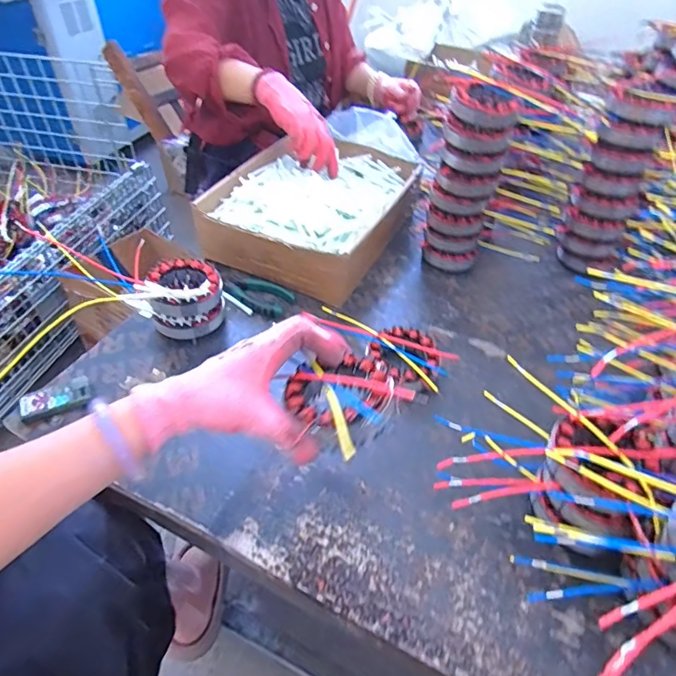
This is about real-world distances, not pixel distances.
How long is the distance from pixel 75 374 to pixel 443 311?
46.4cm

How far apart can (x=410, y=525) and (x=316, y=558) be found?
91 mm

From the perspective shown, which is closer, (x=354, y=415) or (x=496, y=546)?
(x=354, y=415)

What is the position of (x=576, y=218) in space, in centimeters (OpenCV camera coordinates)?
(35.4, -17.8, 69.4)

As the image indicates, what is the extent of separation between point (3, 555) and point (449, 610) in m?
0.33

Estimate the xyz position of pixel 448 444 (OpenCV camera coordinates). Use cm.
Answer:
(11.7, 11.2, 50.9)

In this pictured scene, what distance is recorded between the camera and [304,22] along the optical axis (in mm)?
976

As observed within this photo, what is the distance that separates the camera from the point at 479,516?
0.46 metres

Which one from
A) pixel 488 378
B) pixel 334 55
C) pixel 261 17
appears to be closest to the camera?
pixel 488 378

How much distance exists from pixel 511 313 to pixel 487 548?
0.34 m

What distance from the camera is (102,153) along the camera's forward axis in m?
1.45

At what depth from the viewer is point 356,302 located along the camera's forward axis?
2.186 feet

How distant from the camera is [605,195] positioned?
65.9 cm

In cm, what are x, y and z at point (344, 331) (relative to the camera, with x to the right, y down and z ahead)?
(0.8, -0.9, 61.1)

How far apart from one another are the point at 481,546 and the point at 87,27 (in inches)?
79.47

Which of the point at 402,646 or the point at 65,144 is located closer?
the point at 402,646

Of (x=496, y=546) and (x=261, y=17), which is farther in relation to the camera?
(x=261, y=17)

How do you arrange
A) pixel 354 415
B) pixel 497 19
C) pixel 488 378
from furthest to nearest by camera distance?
pixel 497 19 → pixel 488 378 → pixel 354 415

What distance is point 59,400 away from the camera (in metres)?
0.53

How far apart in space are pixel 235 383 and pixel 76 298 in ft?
3.09

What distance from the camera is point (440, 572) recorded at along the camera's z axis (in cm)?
42.6

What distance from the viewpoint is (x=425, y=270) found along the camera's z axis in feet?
2.38

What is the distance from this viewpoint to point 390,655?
33.79 inches
